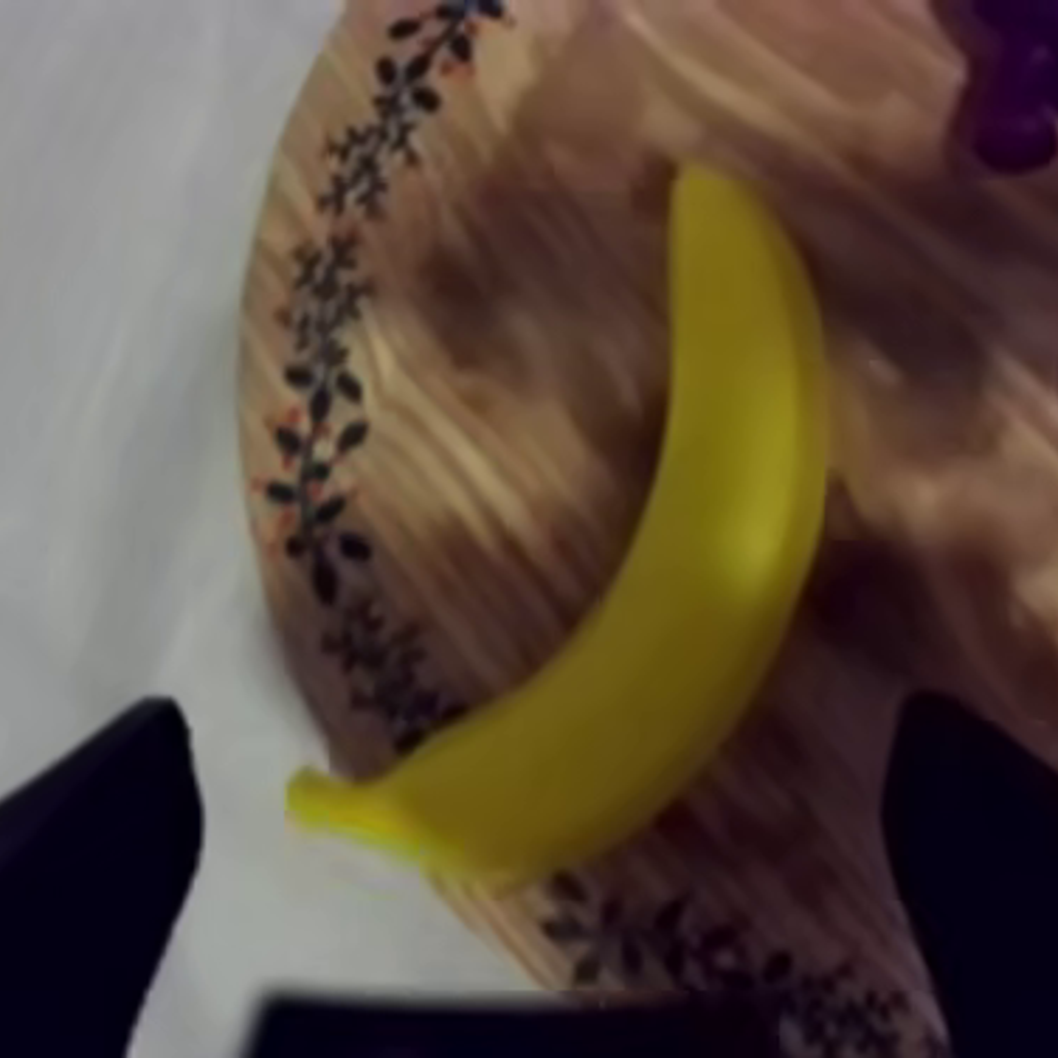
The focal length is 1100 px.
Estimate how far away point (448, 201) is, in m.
0.221
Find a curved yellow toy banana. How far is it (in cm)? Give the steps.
Pixel: (538, 783)
Opposite edges: (439, 870), (809, 292)
Size in pixels = sqrt((809 - 439)^2 + (870 - 292)^2) = 686 px
Actual size: about 12.6 cm
Depth = focal length * actual size / size in pixels = 1100 * 12.6 / 686 = 20.2 cm
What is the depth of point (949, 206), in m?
0.202
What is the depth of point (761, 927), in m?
0.208
